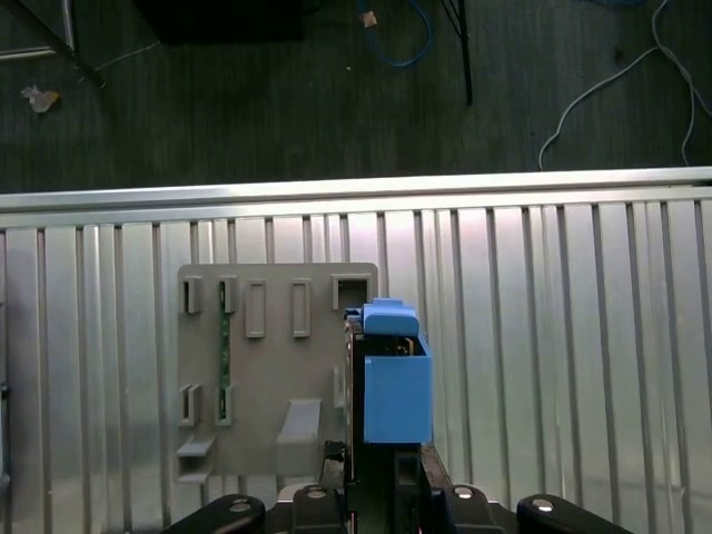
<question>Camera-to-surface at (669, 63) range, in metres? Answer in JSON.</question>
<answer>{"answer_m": 1.37}</answer>
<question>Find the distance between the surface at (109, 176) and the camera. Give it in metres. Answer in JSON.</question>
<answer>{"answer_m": 1.26}</answer>
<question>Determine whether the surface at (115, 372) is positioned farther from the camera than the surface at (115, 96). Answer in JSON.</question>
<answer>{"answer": false}</answer>
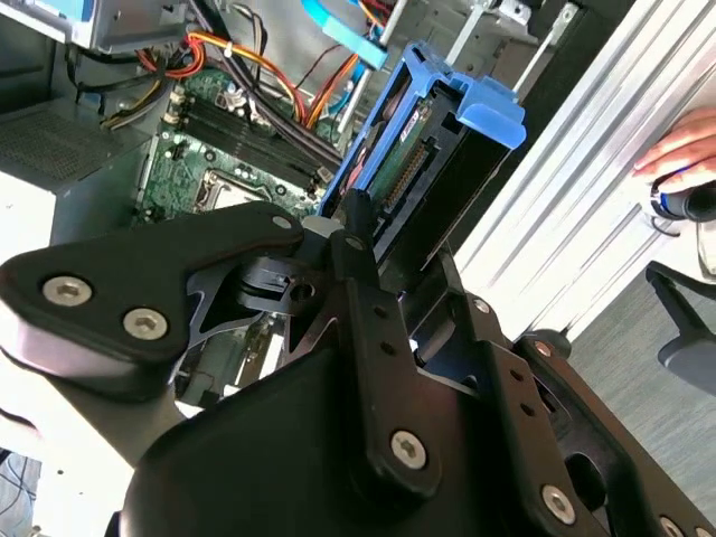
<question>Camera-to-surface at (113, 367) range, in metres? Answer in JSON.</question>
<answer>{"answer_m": 0.06}</answer>
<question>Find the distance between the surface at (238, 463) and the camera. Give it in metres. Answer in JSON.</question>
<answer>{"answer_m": 0.06}</answer>
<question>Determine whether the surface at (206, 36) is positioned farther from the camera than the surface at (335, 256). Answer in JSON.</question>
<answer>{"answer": true}</answer>
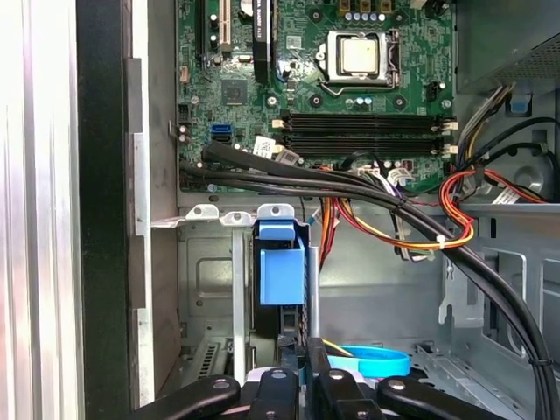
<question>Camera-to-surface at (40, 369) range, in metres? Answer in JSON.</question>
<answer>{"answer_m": 0.31}</answer>
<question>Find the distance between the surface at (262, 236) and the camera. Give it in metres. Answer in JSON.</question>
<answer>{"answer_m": 0.16}</answer>
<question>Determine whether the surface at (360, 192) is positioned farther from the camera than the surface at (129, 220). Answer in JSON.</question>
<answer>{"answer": true}</answer>
